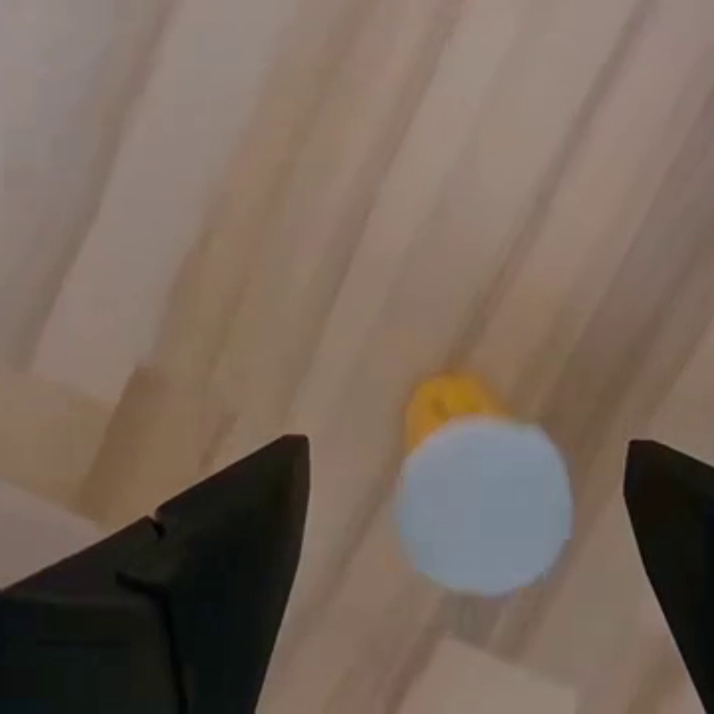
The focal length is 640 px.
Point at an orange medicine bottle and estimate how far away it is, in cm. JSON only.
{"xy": [480, 502], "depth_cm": 9.3}
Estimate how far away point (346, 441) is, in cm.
15.3
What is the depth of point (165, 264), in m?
0.14
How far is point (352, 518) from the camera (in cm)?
15.6
